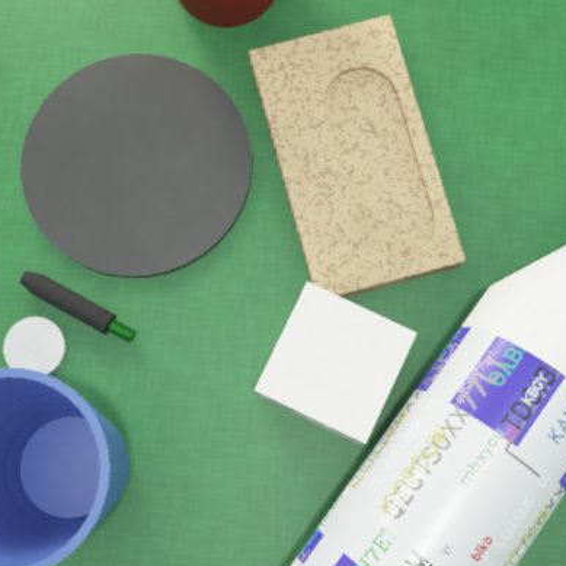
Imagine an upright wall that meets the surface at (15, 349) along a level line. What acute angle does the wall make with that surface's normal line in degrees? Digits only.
0
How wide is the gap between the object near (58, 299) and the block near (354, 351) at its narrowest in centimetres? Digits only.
6
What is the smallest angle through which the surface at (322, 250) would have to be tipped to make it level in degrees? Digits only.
0
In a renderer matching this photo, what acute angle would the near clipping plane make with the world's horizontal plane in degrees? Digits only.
11
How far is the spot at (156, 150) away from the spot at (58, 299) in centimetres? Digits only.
7
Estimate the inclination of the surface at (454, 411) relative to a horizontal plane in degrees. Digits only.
37
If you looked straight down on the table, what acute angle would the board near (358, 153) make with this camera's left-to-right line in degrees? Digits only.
75
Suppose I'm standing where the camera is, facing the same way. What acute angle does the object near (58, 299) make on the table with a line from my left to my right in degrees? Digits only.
29
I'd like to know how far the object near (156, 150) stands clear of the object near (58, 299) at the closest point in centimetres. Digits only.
1
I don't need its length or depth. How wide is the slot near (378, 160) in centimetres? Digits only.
3
